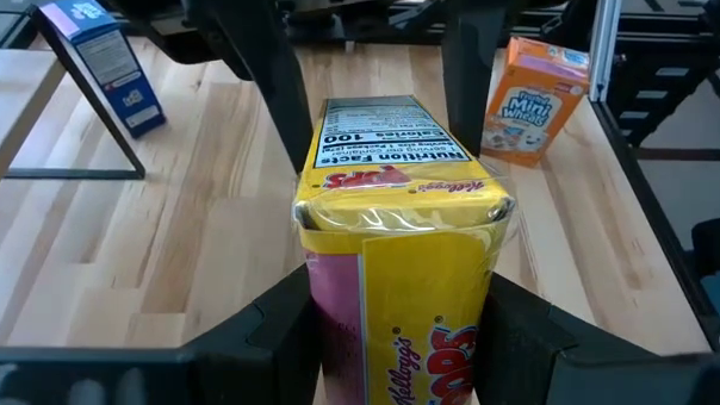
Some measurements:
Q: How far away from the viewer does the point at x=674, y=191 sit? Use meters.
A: 1.589 m
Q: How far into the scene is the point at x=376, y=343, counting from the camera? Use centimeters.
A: 8.0 cm
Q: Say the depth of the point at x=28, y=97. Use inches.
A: 9.7 in
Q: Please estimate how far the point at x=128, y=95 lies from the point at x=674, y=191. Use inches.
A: 76.9 in
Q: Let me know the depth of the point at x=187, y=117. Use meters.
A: 0.448 m
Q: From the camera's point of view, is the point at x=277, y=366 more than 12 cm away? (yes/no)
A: no
